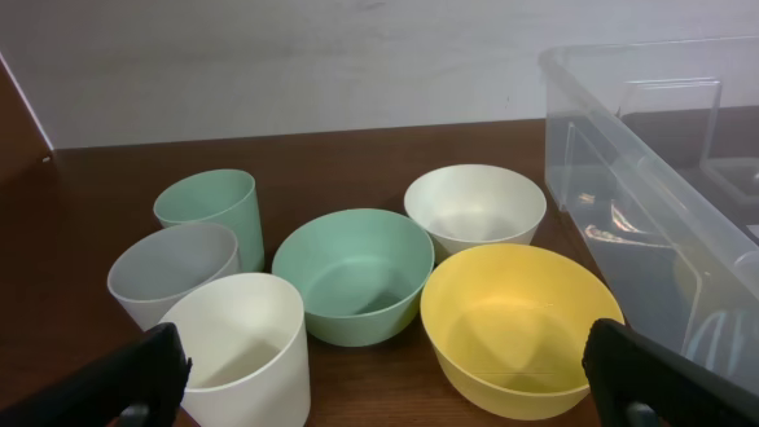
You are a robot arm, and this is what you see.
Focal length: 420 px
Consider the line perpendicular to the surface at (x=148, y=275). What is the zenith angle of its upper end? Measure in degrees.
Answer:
77°.
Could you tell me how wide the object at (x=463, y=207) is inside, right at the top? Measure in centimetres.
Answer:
11.0 cm.
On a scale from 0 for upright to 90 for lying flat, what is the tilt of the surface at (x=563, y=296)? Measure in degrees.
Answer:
15°.
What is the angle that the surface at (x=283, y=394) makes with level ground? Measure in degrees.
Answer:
80°.
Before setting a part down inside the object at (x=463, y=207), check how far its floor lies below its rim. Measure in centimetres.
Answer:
4.5 cm.
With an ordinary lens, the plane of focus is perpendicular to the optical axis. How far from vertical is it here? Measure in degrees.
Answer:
35°.
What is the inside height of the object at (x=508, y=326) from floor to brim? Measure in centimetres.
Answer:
4.6 cm.
